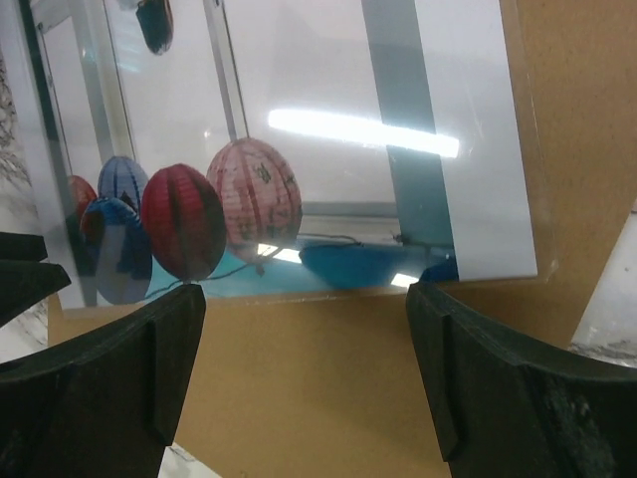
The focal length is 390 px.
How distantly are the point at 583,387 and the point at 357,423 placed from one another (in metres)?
0.147

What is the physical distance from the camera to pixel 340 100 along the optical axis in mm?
159

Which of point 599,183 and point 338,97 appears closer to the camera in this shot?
point 599,183

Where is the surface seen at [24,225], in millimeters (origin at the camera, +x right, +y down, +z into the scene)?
(-230, -12, 299)

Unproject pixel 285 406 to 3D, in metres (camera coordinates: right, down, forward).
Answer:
(-0.019, 0.085, 0.200)

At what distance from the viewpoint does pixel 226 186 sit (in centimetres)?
19.4

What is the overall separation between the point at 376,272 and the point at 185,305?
77mm

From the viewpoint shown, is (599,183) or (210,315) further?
(210,315)

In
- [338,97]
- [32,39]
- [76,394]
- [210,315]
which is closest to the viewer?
[76,394]

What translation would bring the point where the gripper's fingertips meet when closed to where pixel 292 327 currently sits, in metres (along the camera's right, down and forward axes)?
(-0.008, 0.022, 0.040)

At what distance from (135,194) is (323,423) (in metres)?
0.165

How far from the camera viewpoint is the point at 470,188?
14.2 cm

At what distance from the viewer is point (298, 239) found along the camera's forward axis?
17.9cm

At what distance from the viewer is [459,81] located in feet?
0.455

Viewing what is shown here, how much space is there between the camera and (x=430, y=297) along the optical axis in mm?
124

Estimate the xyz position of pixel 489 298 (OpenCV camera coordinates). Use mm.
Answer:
(63, 21, 145)

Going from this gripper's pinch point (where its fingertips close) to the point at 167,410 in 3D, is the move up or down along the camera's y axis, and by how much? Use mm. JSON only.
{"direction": "down", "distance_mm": 30}

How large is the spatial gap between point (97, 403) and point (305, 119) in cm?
12.9

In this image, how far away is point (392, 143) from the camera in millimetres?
152

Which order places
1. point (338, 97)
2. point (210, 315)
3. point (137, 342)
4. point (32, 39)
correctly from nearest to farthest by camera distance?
point (137, 342)
point (338, 97)
point (210, 315)
point (32, 39)

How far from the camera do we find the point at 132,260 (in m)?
0.240

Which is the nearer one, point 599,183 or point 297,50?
point 599,183

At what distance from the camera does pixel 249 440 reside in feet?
0.709

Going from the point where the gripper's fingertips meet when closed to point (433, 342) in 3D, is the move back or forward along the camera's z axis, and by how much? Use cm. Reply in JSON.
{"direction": "back", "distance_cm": 3.0}

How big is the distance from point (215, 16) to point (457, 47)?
4.48 inches

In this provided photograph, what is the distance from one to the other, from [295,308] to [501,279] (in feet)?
0.301

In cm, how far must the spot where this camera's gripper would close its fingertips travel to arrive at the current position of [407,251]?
4.4
